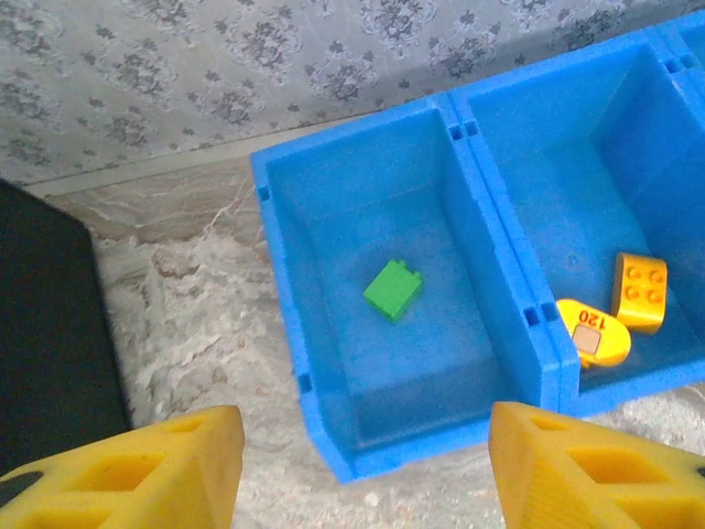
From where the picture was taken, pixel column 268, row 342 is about 39.1 centimeters away.
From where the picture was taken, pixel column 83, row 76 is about 37.4 centimeters away.
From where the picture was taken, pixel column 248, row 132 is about 47.3 centimeters away.
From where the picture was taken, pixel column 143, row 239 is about 44.5 centimeters away.
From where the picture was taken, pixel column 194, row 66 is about 38.1 centimeters away.
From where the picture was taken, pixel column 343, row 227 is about 40.8 centimeters away.
